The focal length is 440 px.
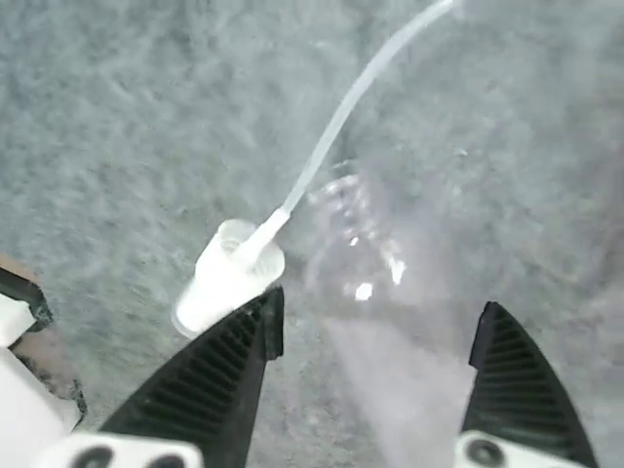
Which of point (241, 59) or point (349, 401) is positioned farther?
point (349, 401)

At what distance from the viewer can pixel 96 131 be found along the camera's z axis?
13.9cm

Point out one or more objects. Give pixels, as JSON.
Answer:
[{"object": "clear bottle", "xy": [375, 245]}]

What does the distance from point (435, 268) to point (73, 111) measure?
12.6 centimetres

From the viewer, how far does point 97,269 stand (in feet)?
0.540

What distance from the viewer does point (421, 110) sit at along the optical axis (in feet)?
0.410

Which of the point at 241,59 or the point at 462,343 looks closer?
the point at 241,59

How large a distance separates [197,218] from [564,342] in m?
0.134

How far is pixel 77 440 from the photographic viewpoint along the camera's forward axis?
7.3 cm

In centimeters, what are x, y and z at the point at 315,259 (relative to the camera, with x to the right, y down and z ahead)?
(-0.2, 0.9, 15.2)

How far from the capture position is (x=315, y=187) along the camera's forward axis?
0.139m

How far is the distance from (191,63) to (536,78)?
95 millimetres

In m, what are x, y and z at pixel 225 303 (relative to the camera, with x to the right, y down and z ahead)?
(-0.031, 0.022, 0.141)

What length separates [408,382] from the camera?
0.173 m

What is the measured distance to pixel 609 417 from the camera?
6.60 inches

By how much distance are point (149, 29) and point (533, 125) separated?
0.110 m

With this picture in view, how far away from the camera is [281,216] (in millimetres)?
144

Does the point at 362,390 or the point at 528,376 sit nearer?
the point at 528,376
